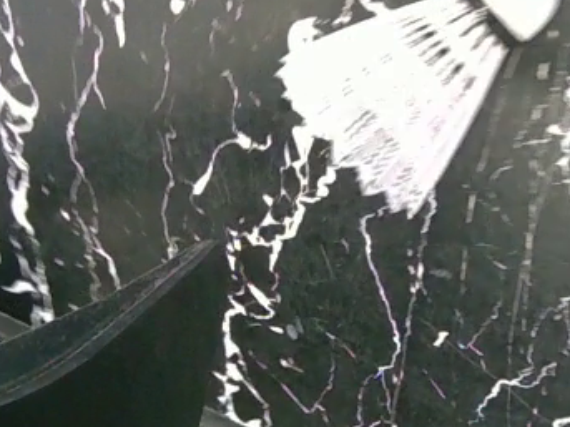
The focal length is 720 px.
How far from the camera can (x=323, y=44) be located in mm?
254

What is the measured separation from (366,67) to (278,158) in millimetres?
56

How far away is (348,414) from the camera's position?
321mm

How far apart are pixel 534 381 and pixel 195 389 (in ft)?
0.554

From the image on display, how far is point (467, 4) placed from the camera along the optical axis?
21.9cm

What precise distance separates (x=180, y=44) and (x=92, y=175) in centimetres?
8.8

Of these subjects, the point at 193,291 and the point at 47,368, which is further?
the point at 193,291

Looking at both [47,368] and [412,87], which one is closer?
[47,368]

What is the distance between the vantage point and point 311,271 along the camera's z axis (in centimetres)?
29.9

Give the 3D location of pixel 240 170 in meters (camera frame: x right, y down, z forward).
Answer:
(-0.017, -0.018, 0.297)

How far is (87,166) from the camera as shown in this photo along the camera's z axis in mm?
346

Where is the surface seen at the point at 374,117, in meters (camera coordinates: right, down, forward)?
(0.032, -0.034, 0.254)

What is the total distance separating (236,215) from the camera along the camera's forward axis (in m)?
0.309

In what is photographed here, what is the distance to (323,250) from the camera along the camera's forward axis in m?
0.291

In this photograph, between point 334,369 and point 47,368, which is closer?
point 47,368

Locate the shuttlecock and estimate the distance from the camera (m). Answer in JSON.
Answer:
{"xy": [417, 83], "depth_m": 0.240}

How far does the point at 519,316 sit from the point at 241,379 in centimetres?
14.5

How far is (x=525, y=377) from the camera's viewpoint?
26.4 centimetres
